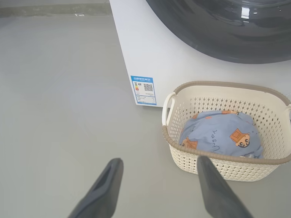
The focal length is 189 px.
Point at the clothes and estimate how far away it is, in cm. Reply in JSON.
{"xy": [218, 137], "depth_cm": 45.2}
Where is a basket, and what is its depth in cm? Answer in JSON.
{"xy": [226, 168], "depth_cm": 38.8}
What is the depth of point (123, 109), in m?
0.633
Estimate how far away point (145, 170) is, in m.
0.493
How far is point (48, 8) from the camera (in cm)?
111.0
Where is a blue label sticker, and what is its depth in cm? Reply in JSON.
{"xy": [143, 90], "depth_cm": 55.6}
